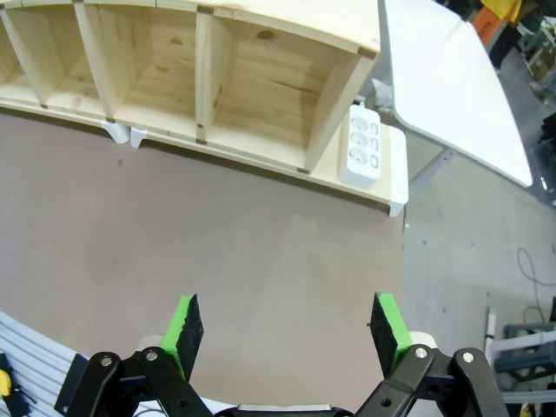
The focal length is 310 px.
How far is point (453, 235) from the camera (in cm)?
176.0
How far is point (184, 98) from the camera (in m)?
0.554
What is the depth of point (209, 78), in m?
0.409
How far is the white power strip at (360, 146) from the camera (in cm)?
60.5
